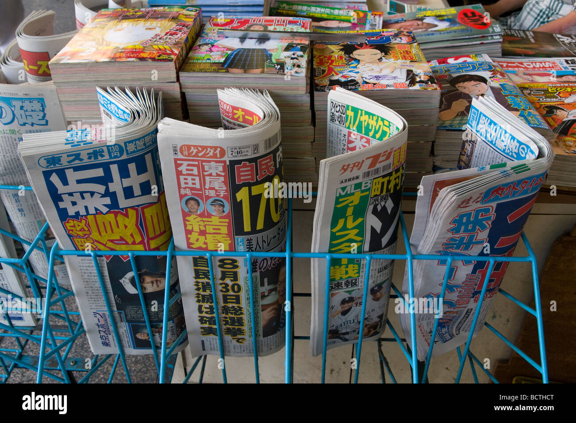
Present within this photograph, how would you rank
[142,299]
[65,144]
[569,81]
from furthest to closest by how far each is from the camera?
[569,81] → [142,299] → [65,144]

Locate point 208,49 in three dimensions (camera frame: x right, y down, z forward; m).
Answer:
(-0.15, -0.30, 0.81)

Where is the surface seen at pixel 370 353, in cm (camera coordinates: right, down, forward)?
(24, 42, 128)

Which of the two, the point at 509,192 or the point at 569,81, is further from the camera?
the point at 569,81

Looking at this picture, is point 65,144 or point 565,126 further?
point 565,126

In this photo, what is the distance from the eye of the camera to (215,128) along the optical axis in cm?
81

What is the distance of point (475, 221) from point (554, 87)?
0.55 m

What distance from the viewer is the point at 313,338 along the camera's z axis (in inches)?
31.8

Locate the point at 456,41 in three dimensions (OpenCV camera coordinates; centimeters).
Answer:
(41, -41, 105)

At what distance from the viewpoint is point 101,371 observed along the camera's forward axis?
1.63m

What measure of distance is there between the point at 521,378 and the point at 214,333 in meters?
0.95

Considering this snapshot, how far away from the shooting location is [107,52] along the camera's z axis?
0.76 metres

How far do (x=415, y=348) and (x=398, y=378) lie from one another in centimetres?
71

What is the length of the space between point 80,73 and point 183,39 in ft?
0.62

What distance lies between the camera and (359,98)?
26.4 inches

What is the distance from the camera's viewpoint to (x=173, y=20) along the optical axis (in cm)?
86

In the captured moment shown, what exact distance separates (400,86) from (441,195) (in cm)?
24

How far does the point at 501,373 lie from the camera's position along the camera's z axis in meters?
1.25

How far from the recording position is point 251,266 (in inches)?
27.8

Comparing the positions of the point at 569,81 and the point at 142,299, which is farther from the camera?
the point at 569,81

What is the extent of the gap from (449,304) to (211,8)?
2.66ft

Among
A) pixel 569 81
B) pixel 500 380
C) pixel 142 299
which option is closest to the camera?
pixel 142 299

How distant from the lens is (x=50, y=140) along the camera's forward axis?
0.61 metres
